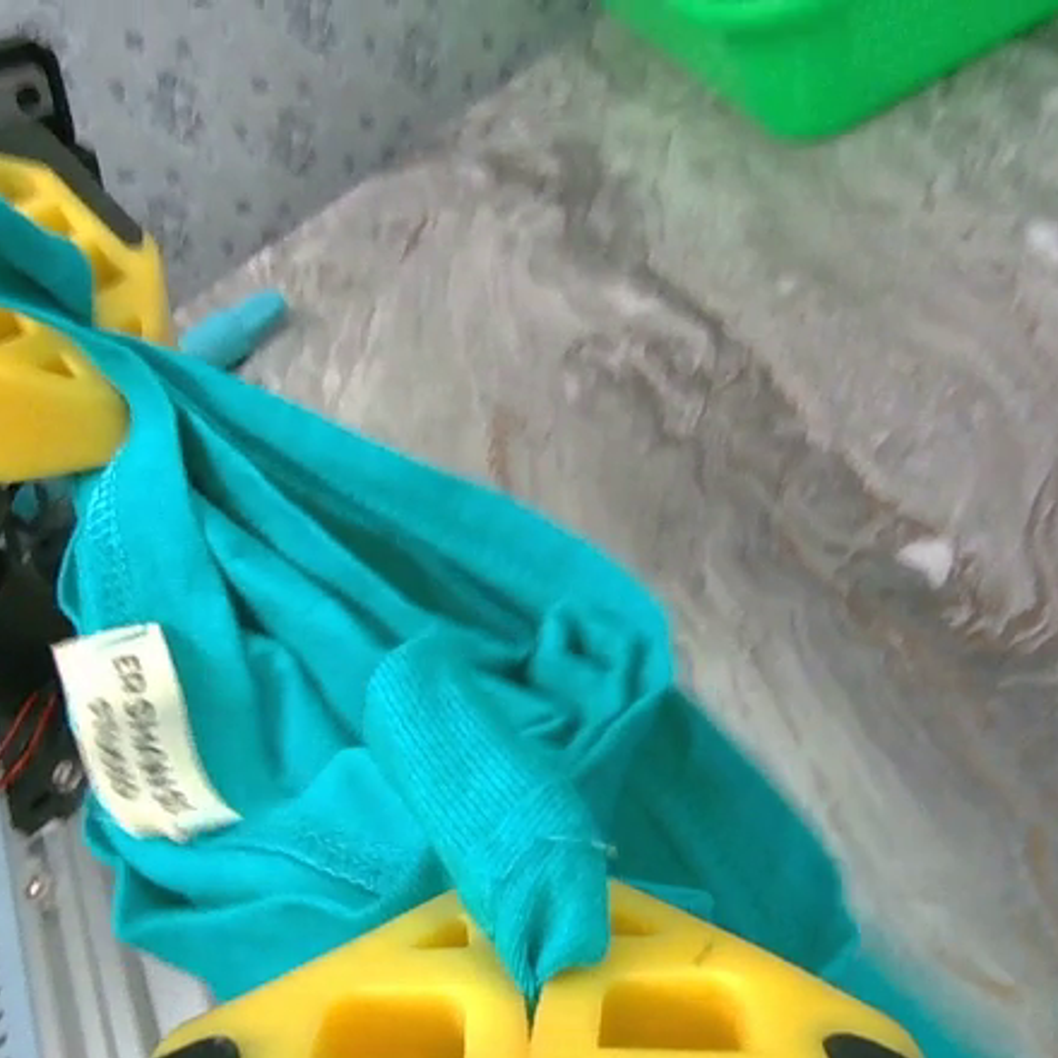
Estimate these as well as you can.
By my estimate, the teal cloth near (436, 703) is 3.4 in from the camera.
The longest side of the white label near (126, 708) is approximately 1.4 in.
distance from the white label near (126, 708) to the teal cloth near (436, 703) is roughly 3.1 in
The depth of the white label near (126, 708) is 5.7 in.
